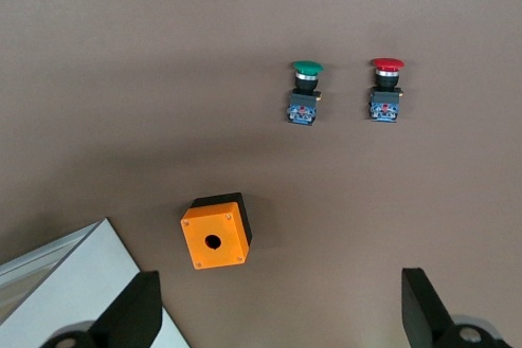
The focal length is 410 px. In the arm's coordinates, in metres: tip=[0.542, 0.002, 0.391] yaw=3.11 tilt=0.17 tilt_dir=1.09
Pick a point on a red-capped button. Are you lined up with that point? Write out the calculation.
Red-capped button: pixel (384, 65)
Going straight down, the gripper lands at: (318, 95)
Error right in the picture: about 0.083 m
Error up in the picture: about 0.041 m
Picture right, in the arm's axes = (cos(yaw), sin(yaw)) = (cos(3.11), sin(3.11)) = (-1.000, 0.032)
Picture up, in the arm's axes = (-sin(yaw), cos(yaw)) = (-0.032, -1.000)
Move = error right * picture right + error up * picture up = 0.083 * (-1.000, 0.032) + 0.041 * (-0.032, -1.000) = (-0.084, -0.038) m
Goal = tip + move = (0.542, 0.002) + (-0.084, -0.038) = (0.458, -0.036) m
Distance to move = sqrt((-0.084)^2 + (-0.038)^2) = 0.092 m
Lined up (within 0.02 m)? 0.092 >= 0.02, so no
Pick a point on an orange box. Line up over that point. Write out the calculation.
Orange box: pixel (215, 225)
Going straight down, the gripper lands at: (318, 95)
Error right in the picture: about -0.136 m
Error up in the picture: about -0.167 m
Picture right, in the arm's axes = (cos(yaw), sin(yaw)) = (cos(3.11), sin(3.11)) = (-1.000, 0.032)
Picture up, in the arm's axes = (-sin(yaw), cos(yaw)) = (-0.032, -1.000)
Move = error right * picture right + error up * picture up = -0.136 * (-1.000, 0.032) + (-0.167) * (-0.032, -1.000) = (0.141, 0.163) m
Goal = tip + move = (0.542, 0.002) + (0.141, 0.163) = (0.683, 0.165) m
Distance to move = sqrt(0.141^2 + 0.163^2) = 0.216 m
Lined up before moving (within 0.02 m)? 0.216 >= 0.02, so no
